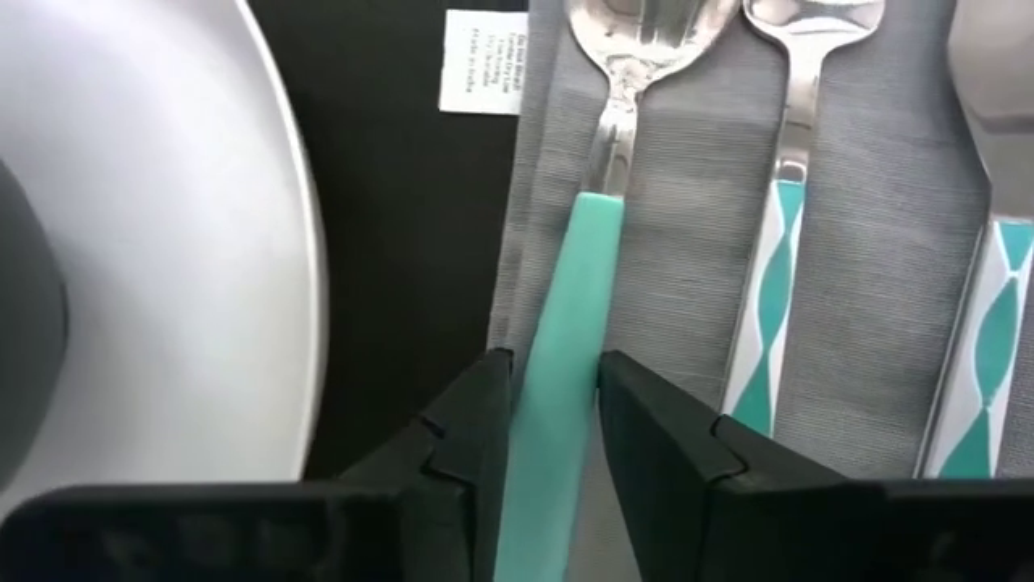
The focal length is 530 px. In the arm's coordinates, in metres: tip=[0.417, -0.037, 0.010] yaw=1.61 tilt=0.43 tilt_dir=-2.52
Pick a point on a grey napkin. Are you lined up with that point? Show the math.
Grey napkin: pixel (899, 185)
Spot straight below the gripper: (567, 380)
Error right in the picture ≈ 0.068 m
Error up in the picture ≈ 0.040 m
Picture right, in the arm's axes = (cos(yaw), sin(yaw)) = (cos(1.61), sin(1.61)) = (-0.039, 0.999)
Picture up, in the arm's axes = (-sin(yaw), cos(yaw)) = (-0.999, -0.039)
Move = error right × picture right + error up × picture up = 0.068 × (-0.039, 0.999) + 0.040 × (-0.999, -0.039) = (-0.043, 0.066) m
New position = tip + move = (0.417, -0.037) + (-0.043, 0.066) = (0.374, 0.029) m
Distance to move = √((-0.043)² + 0.066²) = 0.079 m
Lined up (within 0.02 m)? 0.079 ≥ 0.02, so no
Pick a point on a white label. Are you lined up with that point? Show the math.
White label: pixel (487, 34)
Spot straight below the gripper: (567, 380)
Error right in the picture ≈ -0.022 m
Error up in the picture ≈ 0.082 m
Picture right, in the arm's axes = (cos(yaw), sin(yaw)) = (cos(1.61), sin(1.61)) = (-0.039, 0.999)
Picture up, in the arm's axes = (-sin(yaw), cos(yaw)) = (-0.999, -0.039)
Move = error right × picture right + error up × picture up = -0.022 × (-0.039, 0.999) + 0.082 × (-0.999, -0.039) = (-0.081, -0.025) m
New position = tip + move = (0.417, -0.037) + (-0.081, -0.025) = (0.336, -0.062) m
Distance to move = √((-0.081)² + (-0.025)²) = 0.085 m
Lined up (within 0.02 m)? 0.085 ≥ 0.02, so no
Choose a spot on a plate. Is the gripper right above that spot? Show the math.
Plate: pixel (152, 154)
Spot straight below the gripper: (567, 380)
Error right in the picture ≈ -0.111 m
Error up in the picture ≈ 0.054 m
Picture right, in the arm's axes = (cos(yaw), sin(yaw)) = (cos(1.61), sin(1.61)) = (-0.039, 0.999)
Picture up, in the arm's axes = (-sin(yaw), cos(yaw)) = (-0.999, -0.039)
Move = error right × picture right + error up × picture up = -0.111 × (-0.039, 0.999) + 0.054 × (-0.999, -0.039) = (-0.050, -0.113) m
New position = tip + move = (0.417, -0.037) + (-0.050, -0.113) = (0.367, -0.150) m
Distance to move = √((-0.050)² + (-0.113)²) = 0.124 m
Lined up (within 0.02 m)? 0.124 ≥ 0.02, so no
